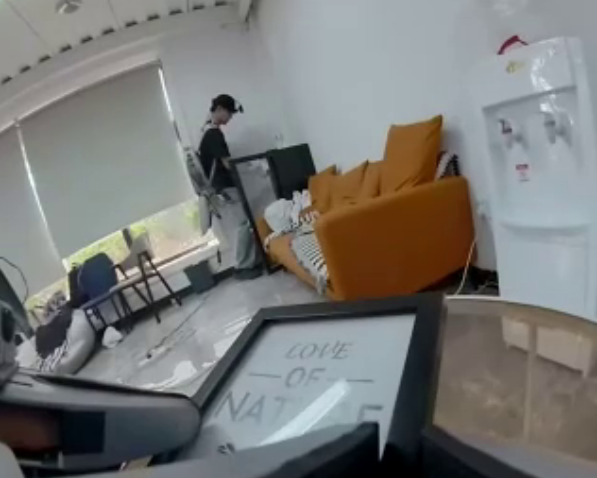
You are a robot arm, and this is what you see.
Q: How far do you reckon pixel (218, 182) is from pixel (310, 153)? Measure in feet. Reply in plain English.
A: Around 3.0 ft.
Q: Is the distance from the camera to pixel (437, 214) greater than the distance to pixel (305, 101)? Yes or no?
A: no
Q: Is it pixel (310, 153) or pixel (358, 78) that's closer to the camera? Reply in plain English.
A: Pixel (358, 78) is closer to the camera.
